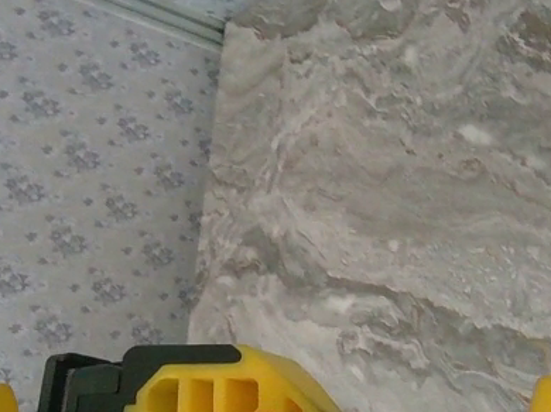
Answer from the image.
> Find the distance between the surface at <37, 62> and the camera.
It's roughly 72.2 cm from the lens.
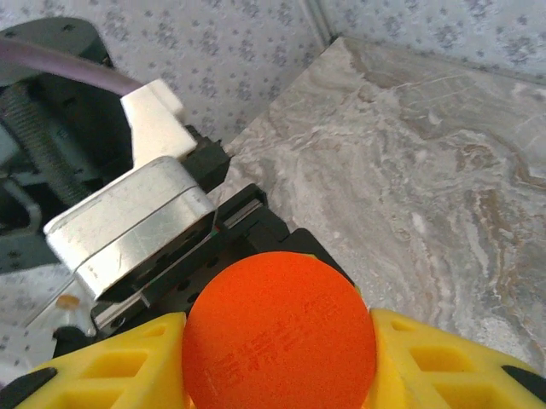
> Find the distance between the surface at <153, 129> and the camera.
It's roughly 10.8 cm from the lens.
